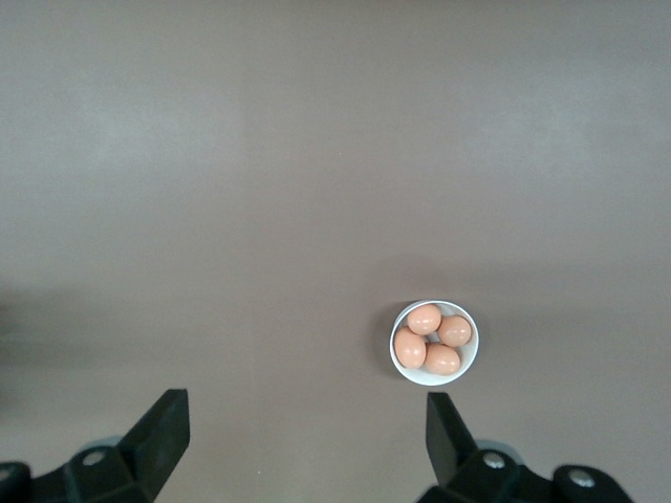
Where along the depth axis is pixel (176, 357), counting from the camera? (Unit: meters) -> around 0.570 m
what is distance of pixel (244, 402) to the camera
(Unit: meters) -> around 0.583 m
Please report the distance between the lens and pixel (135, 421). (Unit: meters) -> around 0.582 m
